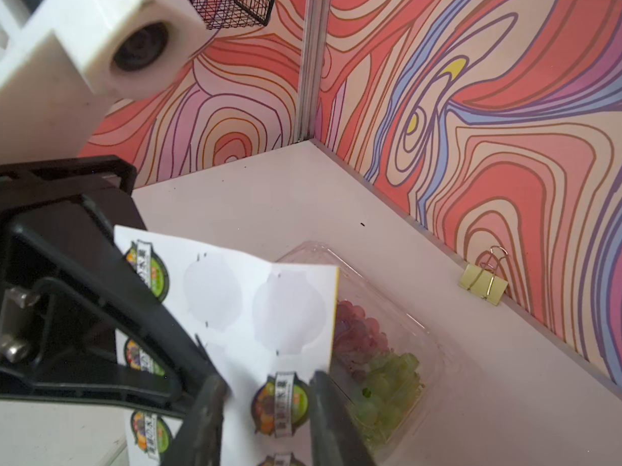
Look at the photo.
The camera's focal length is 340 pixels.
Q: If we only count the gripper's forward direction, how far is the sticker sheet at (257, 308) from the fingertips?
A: About 1.4 cm, forward only.
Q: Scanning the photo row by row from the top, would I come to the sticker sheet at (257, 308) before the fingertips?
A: Yes.
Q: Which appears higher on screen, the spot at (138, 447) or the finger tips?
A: In the image, the finger tips appear higher than the spot at (138, 447).
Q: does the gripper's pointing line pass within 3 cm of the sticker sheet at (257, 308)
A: Yes.
